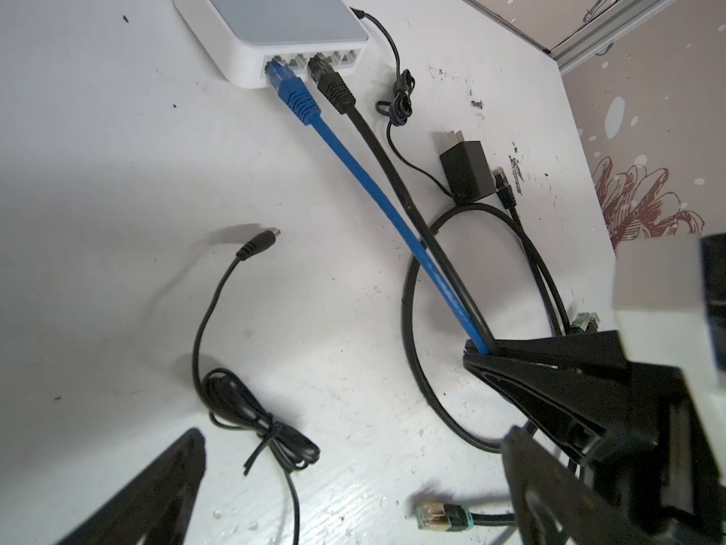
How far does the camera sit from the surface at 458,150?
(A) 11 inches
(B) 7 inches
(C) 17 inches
(A)
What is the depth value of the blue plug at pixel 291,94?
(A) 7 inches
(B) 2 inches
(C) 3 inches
(A)
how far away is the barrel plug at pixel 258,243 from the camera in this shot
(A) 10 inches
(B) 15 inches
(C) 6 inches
(C)
